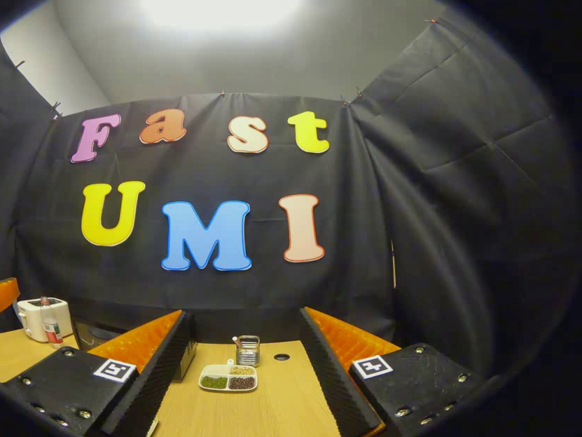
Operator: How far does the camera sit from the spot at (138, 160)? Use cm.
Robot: 81.7 cm.
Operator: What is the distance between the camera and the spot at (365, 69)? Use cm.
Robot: 157.9 cm.
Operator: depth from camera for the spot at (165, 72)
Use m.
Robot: 1.636 m.
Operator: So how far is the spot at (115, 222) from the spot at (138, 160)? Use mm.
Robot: 343 mm.
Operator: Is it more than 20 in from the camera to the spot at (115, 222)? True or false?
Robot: True.
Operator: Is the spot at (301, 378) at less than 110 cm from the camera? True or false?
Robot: True.
